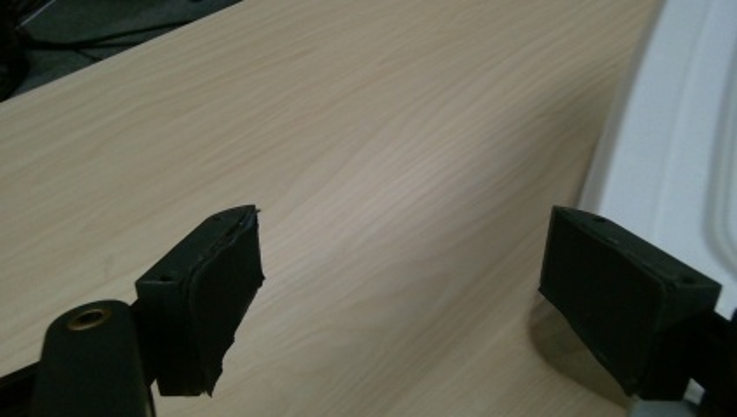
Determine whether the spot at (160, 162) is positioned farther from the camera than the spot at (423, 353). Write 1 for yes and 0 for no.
1
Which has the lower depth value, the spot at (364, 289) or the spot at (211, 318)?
the spot at (211, 318)
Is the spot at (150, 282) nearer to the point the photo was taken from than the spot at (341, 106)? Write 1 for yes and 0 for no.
1
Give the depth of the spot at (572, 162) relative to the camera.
0.292 m
